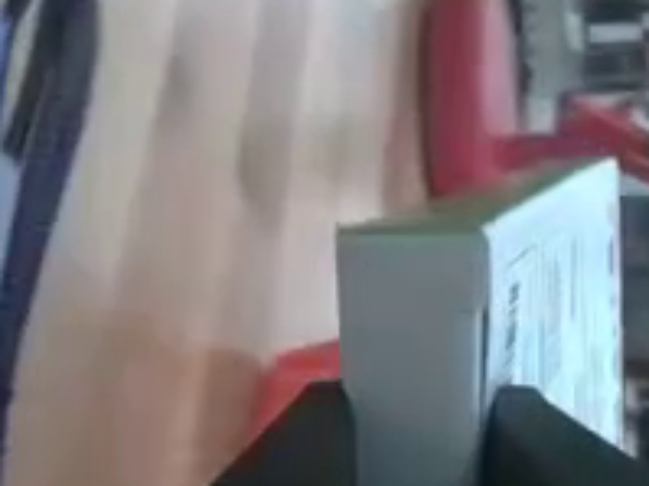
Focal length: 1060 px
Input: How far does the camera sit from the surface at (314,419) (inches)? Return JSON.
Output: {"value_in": 3.7}
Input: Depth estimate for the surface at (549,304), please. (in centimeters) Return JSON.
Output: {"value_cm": 12.9}
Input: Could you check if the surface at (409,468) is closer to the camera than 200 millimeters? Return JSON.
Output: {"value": true}
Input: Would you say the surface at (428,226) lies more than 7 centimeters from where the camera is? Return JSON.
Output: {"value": true}
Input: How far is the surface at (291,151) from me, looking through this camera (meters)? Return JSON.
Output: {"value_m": 0.335}
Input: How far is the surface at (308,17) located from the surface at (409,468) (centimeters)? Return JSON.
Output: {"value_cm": 27.7}
